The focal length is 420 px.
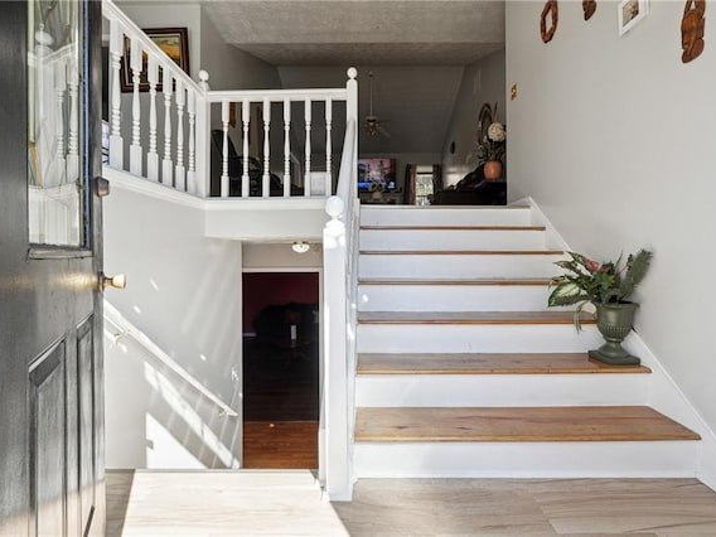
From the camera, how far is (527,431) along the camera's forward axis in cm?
151

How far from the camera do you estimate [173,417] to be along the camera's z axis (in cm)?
261

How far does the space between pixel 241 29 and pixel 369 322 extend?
13.3ft

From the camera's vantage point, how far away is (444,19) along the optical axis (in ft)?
14.5

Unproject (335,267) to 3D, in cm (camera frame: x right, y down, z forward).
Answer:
(-7, 0, 134)

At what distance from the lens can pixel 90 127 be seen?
1.04 metres

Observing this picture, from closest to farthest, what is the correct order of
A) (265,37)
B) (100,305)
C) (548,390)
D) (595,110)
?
(100,305)
(548,390)
(595,110)
(265,37)

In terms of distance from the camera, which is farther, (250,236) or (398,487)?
(250,236)

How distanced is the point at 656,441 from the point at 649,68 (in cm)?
154

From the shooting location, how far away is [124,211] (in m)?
2.13

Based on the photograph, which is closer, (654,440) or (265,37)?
(654,440)

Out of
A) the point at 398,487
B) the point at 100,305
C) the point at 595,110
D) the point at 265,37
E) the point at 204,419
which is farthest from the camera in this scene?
the point at 265,37

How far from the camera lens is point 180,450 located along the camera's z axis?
2.68 meters

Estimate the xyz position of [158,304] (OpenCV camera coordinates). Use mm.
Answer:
(-1163, 210, 2488)

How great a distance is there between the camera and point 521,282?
2.31 metres

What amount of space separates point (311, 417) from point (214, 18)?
484cm

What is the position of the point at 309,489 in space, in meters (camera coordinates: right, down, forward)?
(-0.16, 0.75, 1.43)

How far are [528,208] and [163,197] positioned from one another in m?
2.48

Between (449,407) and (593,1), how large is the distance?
2.27m

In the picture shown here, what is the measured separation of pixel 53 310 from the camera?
0.76 m

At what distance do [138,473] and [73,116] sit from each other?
1.26 metres

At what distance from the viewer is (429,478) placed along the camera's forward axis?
1.49 meters

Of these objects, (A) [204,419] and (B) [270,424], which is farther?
(B) [270,424]
